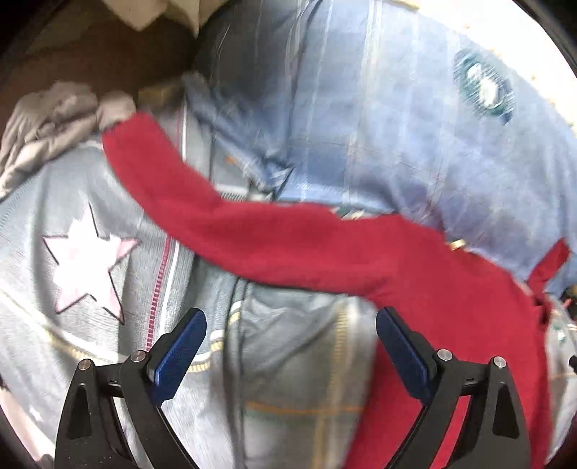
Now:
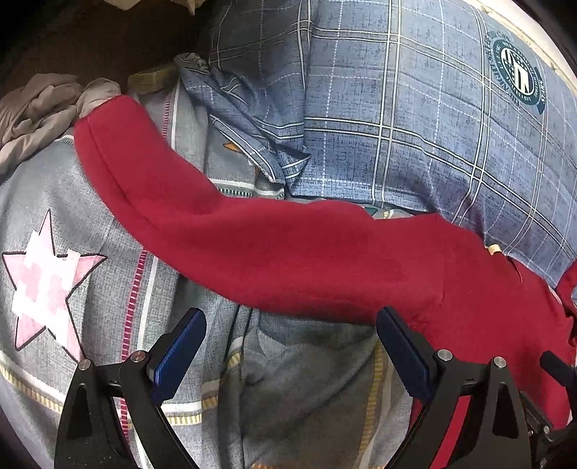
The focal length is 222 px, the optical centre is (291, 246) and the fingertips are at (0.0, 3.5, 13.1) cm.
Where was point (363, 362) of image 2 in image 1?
[331, 320]
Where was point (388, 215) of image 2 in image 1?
[357, 215]
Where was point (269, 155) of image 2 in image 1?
[260, 167]
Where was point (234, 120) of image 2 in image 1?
[232, 136]
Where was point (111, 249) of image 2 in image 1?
[144, 235]
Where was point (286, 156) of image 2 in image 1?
[273, 168]
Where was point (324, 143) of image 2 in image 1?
[304, 157]
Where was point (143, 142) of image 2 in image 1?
[164, 155]
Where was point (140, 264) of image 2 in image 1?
[166, 246]
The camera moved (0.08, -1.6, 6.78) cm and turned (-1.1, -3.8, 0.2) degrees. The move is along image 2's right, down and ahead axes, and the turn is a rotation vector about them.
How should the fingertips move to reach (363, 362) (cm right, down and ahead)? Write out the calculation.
Match in image 1: (331, 320)
Lens distortion: too large to triangulate
Depth ≈ 14.3 cm
Right of the camera ≈ 5.4 cm
Down from the camera ≈ 8.6 cm
From the fingertips = (right, down, depth) − fingertips = (5.4, 8.6, 14.3) − (0.0, 3.5, 13.1) = (5.4, 5.1, 1.2) cm
Would the fingertips close on that exact spot? no
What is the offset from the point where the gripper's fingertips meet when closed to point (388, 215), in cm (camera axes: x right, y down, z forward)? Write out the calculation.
Match in image 1: (357, 215)
Lens distortion: too large to triangulate
Depth ≈ 28.6 cm
Right of the camera ≈ 13.5 cm
Down from the camera ≈ -4.3 cm
From the fingertips = (right, down, depth) − fingertips = (13.5, -4.3, 28.6) − (0.0, 3.5, 13.1) = (13.5, -7.8, 15.5) cm
Would the fingertips close on that exact spot? no
